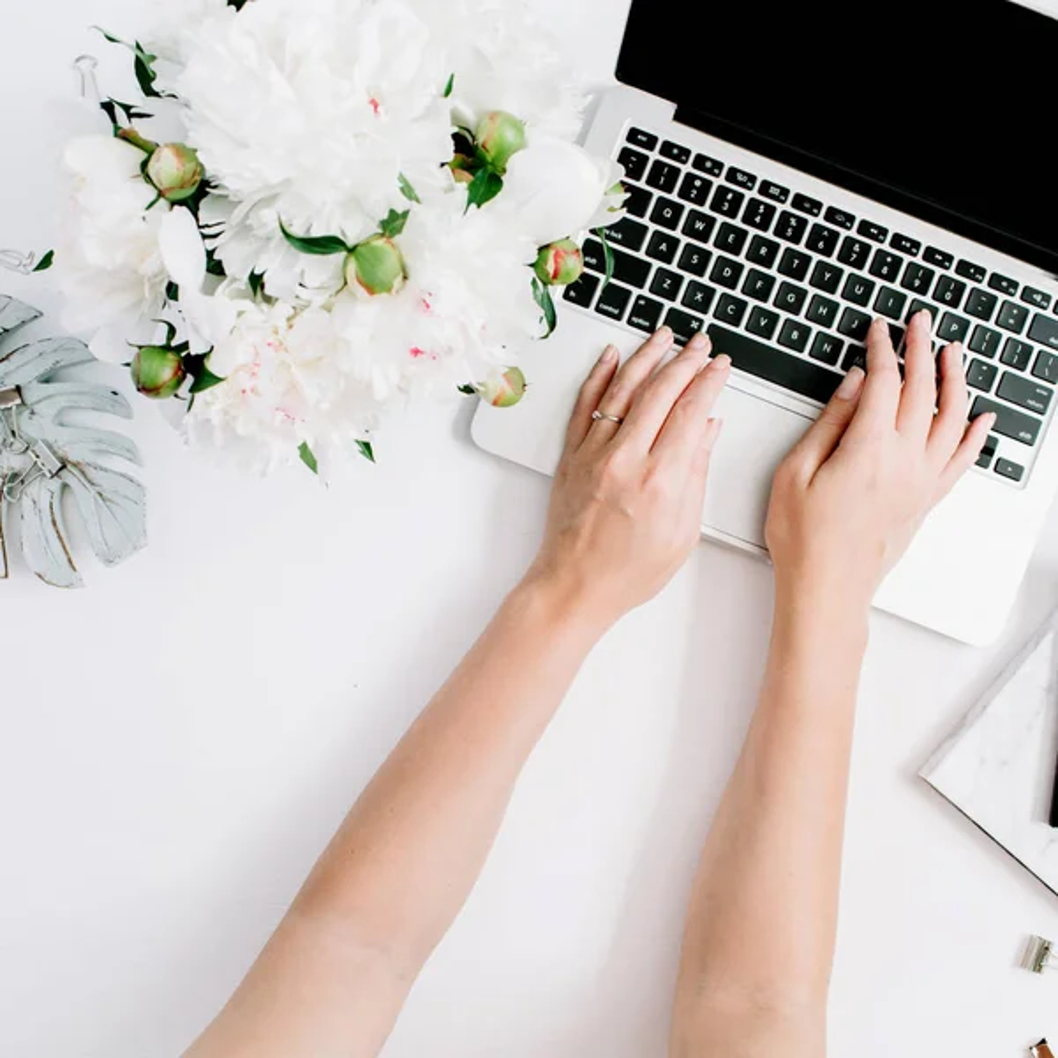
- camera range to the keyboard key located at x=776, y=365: 79.6cm.
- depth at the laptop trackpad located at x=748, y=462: 81.0cm.
